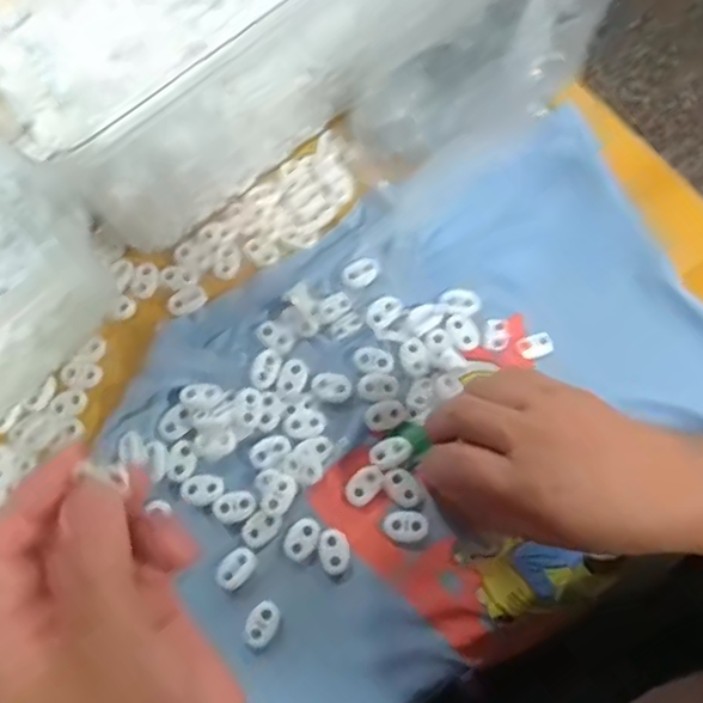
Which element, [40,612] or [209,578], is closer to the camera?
[40,612]

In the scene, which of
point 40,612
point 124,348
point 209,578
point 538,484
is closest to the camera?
point 40,612

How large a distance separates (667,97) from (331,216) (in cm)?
85.1

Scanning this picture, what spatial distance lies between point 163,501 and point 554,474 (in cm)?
20.1

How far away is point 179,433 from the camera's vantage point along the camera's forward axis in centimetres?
40.1

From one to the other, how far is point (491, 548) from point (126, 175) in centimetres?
26.3

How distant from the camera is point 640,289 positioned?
43.5 cm

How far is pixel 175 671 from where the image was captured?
23.2cm

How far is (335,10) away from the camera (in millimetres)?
383

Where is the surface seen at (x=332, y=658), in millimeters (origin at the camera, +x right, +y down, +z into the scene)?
(-9, 157, 377)

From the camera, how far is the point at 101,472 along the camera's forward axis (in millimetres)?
239

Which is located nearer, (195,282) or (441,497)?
(441,497)

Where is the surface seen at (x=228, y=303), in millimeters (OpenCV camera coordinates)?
(-70, -28, 422)

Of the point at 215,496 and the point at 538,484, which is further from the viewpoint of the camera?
the point at 215,496

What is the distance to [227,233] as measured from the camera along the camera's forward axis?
1.435ft

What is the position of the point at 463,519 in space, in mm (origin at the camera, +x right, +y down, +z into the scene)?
(59, 88, 386)

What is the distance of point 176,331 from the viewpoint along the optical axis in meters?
0.41

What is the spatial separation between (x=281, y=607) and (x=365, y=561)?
49mm

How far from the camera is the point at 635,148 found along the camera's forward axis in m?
0.46

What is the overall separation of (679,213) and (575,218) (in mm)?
78

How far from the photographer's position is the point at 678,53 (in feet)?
3.54

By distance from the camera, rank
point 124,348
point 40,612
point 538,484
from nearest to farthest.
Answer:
point 40,612 → point 538,484 → point 124,348

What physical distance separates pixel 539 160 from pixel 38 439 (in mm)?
325
